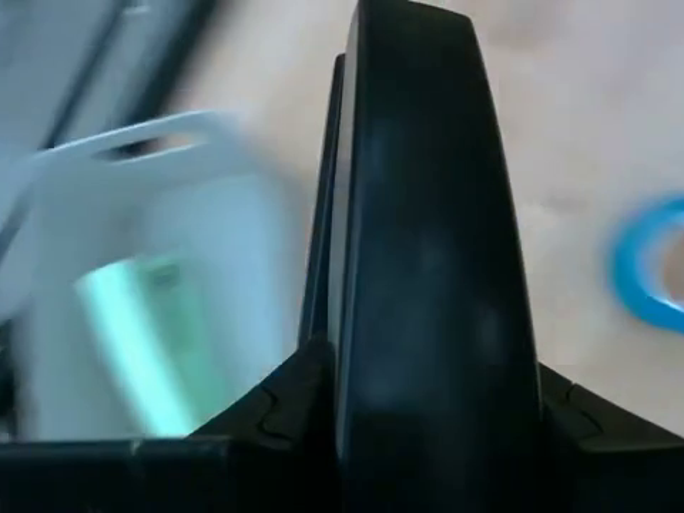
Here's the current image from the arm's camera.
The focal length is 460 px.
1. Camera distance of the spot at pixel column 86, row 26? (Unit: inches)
14.6in
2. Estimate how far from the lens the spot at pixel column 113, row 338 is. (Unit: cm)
25.9cm
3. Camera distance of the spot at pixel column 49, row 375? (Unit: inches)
9.7in
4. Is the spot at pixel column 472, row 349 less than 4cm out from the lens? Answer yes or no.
no
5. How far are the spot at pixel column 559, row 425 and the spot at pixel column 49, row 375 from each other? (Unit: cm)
26.3cm
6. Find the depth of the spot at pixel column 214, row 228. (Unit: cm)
30.6cm
